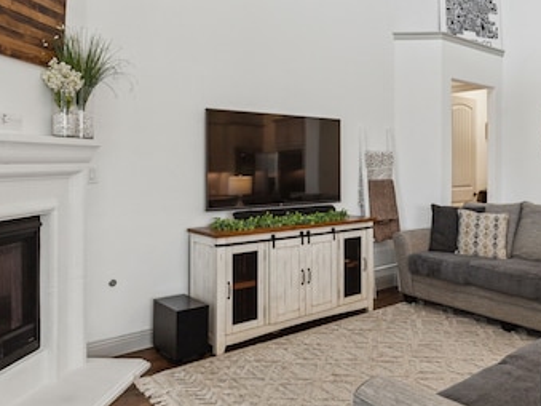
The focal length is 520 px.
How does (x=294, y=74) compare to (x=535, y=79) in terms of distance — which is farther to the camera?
(x=535, y=79)

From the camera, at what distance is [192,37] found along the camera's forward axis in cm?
397

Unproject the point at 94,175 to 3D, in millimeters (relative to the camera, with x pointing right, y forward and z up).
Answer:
(-1110, 3608, 193)

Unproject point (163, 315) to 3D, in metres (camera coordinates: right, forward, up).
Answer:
(-0.67, 3.66, -0.73)

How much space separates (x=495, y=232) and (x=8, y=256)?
134 inches

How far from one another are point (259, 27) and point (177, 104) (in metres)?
1.01

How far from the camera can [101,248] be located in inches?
144

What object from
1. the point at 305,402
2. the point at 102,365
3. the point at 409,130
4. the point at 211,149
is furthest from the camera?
the point at 409,130

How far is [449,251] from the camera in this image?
441 cm

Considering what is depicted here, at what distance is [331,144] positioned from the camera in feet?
15.5

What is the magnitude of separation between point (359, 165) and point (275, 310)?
179cm

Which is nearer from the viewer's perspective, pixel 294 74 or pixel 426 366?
pixel 426 366

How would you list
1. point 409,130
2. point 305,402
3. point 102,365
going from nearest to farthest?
point 305,402
point 102,365
point 409,130

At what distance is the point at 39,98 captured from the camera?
3.14 metres

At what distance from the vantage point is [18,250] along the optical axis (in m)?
3.08

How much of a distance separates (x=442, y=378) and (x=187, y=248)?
2007 millimetres

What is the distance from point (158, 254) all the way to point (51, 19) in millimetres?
1662

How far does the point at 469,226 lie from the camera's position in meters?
4.30

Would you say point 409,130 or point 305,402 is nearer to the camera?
point 305,402

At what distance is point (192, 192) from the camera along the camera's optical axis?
401 cm

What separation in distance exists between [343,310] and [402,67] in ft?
8.43

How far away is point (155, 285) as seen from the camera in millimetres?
3909

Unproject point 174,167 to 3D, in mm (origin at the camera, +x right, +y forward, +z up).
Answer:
(-671, 3927, 269)
